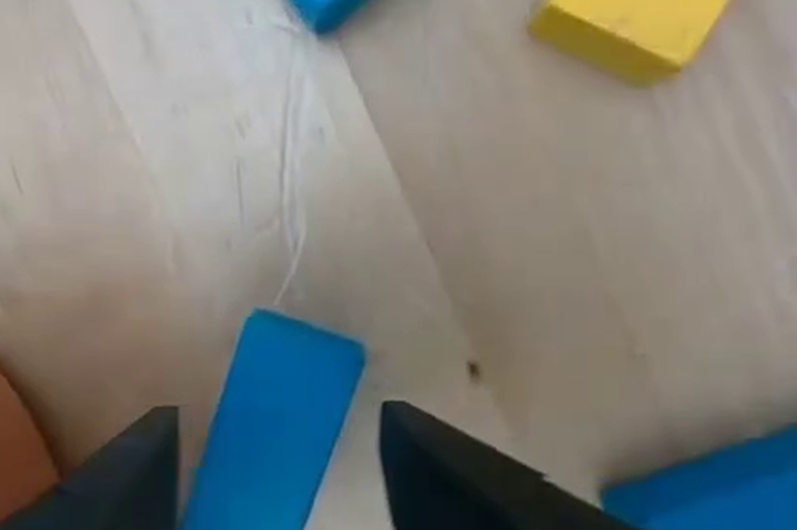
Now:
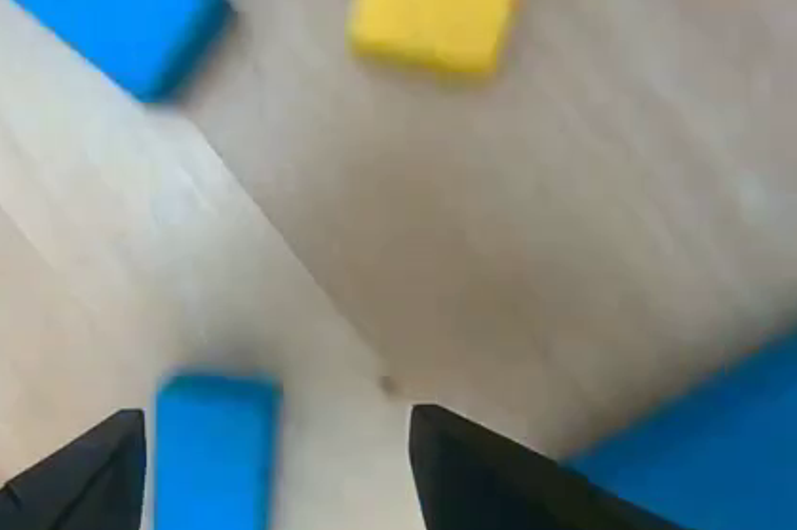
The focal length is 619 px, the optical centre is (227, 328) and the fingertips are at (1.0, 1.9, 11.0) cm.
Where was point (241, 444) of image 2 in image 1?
[322, 392]
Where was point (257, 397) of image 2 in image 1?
[341, 351]
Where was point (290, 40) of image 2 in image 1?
out of view
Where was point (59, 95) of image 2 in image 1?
[210, 1]
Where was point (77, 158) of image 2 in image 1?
[211, 70]
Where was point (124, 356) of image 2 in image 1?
[204, 281]
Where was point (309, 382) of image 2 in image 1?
[392, 349]
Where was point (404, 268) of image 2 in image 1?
[521, 256]
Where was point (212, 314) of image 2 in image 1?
[310, 260]
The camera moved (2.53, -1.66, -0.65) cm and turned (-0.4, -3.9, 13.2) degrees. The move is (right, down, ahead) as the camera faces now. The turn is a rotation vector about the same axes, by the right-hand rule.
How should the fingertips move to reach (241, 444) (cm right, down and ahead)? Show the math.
In image 1: (322, 392)
Lens distortion: small
Without the rotation = (322, 392) rotated by (0.4, 3.9, -13.2) degrees = (377, 360)
Parallax in x = 377 - 241 = 136 px
Pixels from centre = 377 - 227 = 150 px
Depth = (focal length × move right - pixels from centre × move ahead) / parallax = (619 × 2.53 - 150 × (-0.65)) / 136 = (1566.07 - (-97.5)) / 136 = 1663.57 / 136 = 12.2 cm
Right of the camera = (x - centre x) × depth / focal length = (241 - 227) × 12.2 / 619 = 0.3 cm
Down from the camera = (y - centre y) × depth / focal length = (444 - 328) × 12.2 / 619 = 2.3 cm
Offset = (right, down, depth) - fingertips = (0.3, 2.3, 12.2) - (1.0, 1.9, 11.0) = (-0.7, 0.4, 1.2) cm
Between the fingers? maybe
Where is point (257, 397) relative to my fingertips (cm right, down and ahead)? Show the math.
In image 1: (341, 351)
Lens distortion: small
Without the rotation = (341, 351) rotated by (0.4, 3.9, -13.2) degrees = (387, 315)
Parallax in x = 387 - 257 = 130 px
Pixels from centre = 387 - 227 = 160 px
Depth = (focal length × move right - pixels from centre × move ahead) / parallax = (619 × 2.53 - 160 × (-0.65)) / 130 = (1566.07 - (-104)) / 130 = 1670.07 / 130 = 12.8 cm
Right of the camera = (x - centre x) × depth / focal length = (257 - 227) × 12.8 / 619 = 0.6 cm
Down from the camera = (y - centre y) × depth / focal length = (397 - 328) × 12.8 / 619 = 1.4 cm
Offset = (right, down, depth) - fingertips = (0.6, 1.4, 12.8) - (1.0, 1.9, 11.0) = (-0.4, -0.5, 1.8) cm
Between the fingers? no
